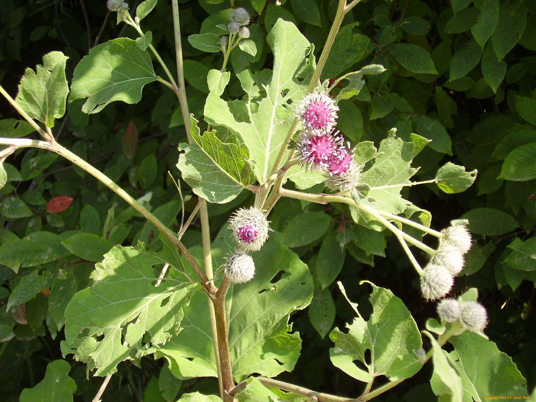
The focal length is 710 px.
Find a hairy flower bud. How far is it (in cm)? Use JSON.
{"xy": [249, 229], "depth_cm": 38.3}
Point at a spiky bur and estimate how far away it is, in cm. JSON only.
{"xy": [317, 148], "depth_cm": 37.2}
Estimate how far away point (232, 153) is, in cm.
39.6
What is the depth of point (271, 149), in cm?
43.5
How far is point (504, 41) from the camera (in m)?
0.527
